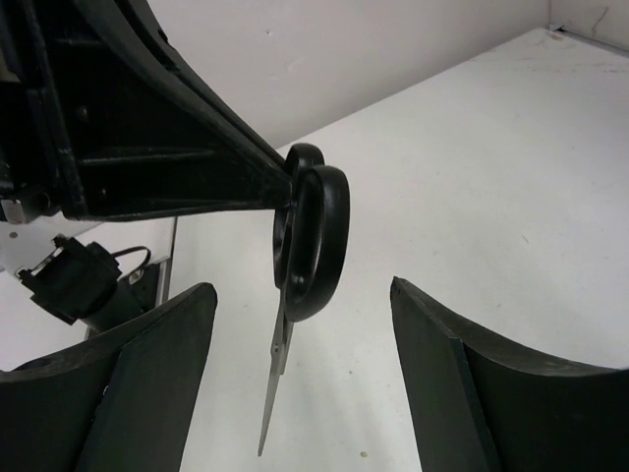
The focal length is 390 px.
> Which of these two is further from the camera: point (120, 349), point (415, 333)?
point (415, 333)
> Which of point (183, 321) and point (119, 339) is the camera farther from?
point (183, 321)
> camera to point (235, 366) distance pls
41.2cm
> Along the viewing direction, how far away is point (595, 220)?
36.8cm
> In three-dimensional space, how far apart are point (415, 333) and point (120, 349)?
7.8cm
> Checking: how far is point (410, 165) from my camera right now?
52.8cm
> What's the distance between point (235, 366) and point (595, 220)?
38.7cm
